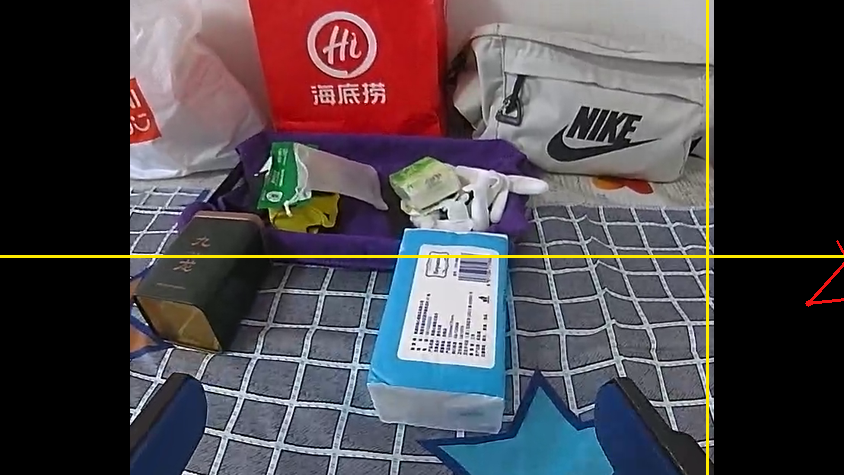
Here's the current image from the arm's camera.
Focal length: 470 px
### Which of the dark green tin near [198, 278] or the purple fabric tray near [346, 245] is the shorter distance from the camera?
dark green tin

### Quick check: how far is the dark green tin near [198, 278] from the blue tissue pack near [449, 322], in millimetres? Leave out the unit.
208

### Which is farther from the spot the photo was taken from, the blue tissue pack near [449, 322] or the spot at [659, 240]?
spot at [659, 240]

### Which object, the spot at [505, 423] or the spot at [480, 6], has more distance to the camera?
spot at [480, 6]

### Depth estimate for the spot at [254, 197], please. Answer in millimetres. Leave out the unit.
514

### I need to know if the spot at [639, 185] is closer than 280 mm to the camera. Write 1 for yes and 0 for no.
0

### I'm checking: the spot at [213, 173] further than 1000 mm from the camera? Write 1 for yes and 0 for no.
0

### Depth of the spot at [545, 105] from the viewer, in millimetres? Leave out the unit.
538

